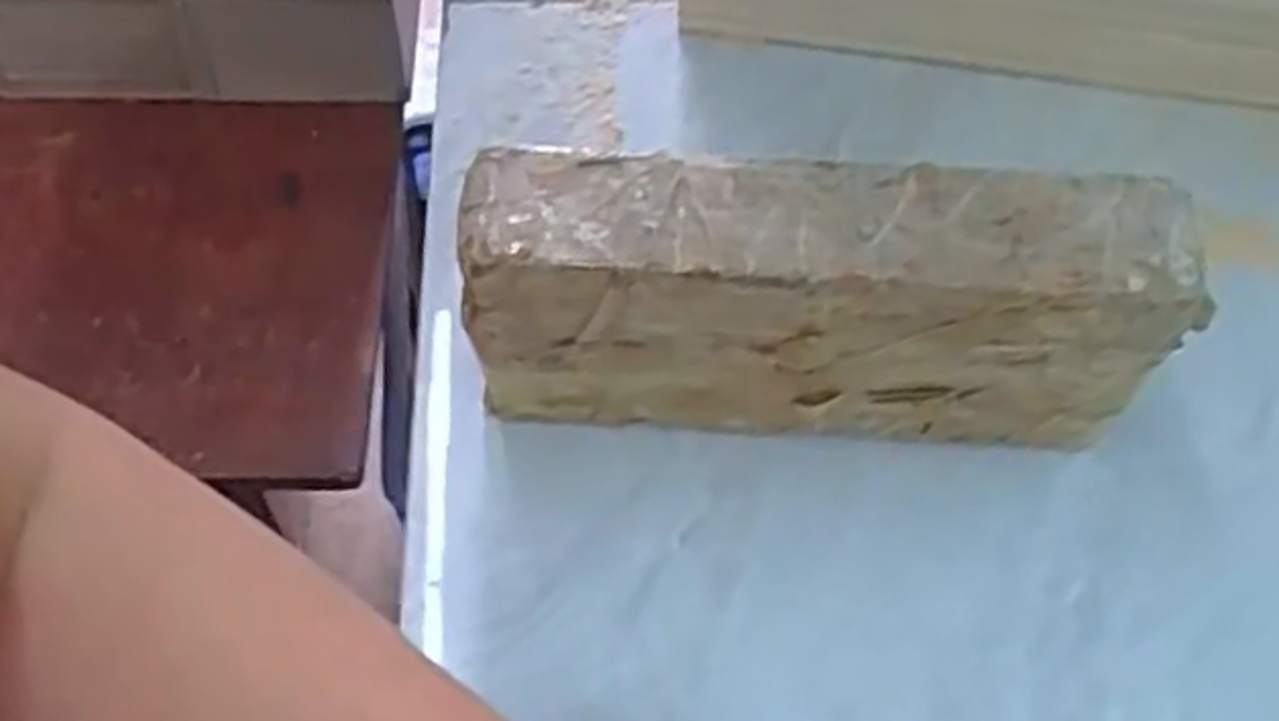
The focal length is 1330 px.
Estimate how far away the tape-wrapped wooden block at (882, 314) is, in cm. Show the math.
Edge pixels: (461, 276), (1214, 314)
Actual size ≈ 23.6 cm
Apparent size = √((1214 − 461)² + (314 − 276)²) = 754 px
Distance = focal length × actual size ÷ apparent size = 1330 × 23.6 ÷ 754 = 41.6 cm
